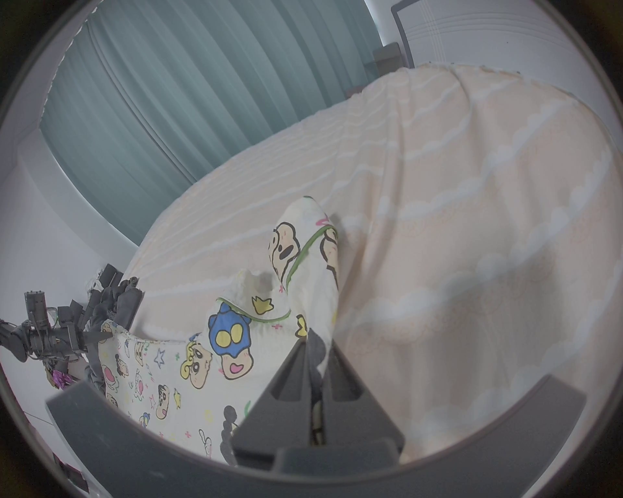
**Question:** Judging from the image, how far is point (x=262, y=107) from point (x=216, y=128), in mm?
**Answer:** 382 millimeters

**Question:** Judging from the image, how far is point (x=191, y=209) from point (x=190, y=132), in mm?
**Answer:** 971 millimeters

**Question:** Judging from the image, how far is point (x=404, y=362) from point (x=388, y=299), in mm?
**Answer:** 42 millimeters

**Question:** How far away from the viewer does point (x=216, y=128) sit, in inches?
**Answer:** 38.9 inches

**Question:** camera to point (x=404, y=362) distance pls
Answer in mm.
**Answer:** 82 millimeters

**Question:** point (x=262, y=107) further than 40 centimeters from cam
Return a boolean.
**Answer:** True

